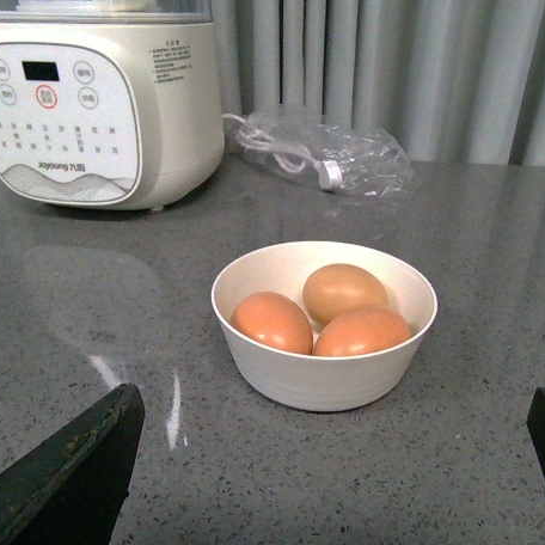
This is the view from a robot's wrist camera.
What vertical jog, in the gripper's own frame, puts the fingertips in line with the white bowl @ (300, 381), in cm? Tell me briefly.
Move the gripper 7 centimeters down.

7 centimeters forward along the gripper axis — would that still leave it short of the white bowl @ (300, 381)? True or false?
True.

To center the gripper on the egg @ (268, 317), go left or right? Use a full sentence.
Relative to the end effector, the egg @ (268, 317) falls on the left.

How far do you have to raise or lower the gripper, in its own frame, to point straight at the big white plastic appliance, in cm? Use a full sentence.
The gripper's vertical error to the big white plastic appliance, expressed in its own frame, is 2 centimeters up.

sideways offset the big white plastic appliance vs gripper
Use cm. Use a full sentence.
Laterally, the big white plastic appliance lies away from the gripper tips by 16 centimeters left.

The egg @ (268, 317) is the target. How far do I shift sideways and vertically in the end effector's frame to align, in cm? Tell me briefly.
Shift 2 centimeters left and 6 centimeters down.

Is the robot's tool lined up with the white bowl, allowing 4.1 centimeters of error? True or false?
False.

